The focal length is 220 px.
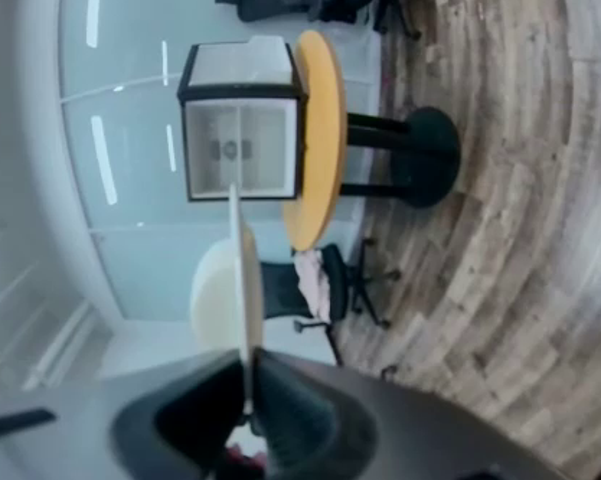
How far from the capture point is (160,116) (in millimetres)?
1093

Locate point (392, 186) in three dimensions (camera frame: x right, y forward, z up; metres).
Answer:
(0.545, 1.265, 0.308)

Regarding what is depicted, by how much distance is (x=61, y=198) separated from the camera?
1.08 metres

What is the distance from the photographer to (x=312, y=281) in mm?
1517

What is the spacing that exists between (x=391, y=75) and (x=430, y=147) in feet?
2.01

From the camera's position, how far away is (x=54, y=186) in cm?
102.2

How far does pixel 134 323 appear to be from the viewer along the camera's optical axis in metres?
1.79

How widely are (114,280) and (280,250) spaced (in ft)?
5.18

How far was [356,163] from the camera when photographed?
1.54 m

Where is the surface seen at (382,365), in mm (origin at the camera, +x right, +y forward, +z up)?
(627, 1453, -885)

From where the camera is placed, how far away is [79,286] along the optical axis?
1.44 metres

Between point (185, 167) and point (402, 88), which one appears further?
point (402, 88)

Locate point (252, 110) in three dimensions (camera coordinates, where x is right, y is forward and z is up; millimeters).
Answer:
(-181, 843, 561)

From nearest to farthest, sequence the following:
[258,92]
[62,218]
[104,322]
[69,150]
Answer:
1. [258,92]
2. [69,150]
3. [62,218]
4. [104,322]

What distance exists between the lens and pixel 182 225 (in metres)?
1.45

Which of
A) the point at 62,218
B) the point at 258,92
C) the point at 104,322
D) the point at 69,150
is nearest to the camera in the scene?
the point at 258,92

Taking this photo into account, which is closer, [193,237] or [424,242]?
[424,242]

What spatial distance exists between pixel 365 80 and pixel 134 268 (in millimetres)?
2347

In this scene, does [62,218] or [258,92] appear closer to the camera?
[258,92]

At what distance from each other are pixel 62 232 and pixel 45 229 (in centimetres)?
22.9

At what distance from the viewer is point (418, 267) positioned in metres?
1.21

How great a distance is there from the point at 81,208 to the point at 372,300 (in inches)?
95.14

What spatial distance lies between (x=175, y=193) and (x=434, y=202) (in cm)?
157.8
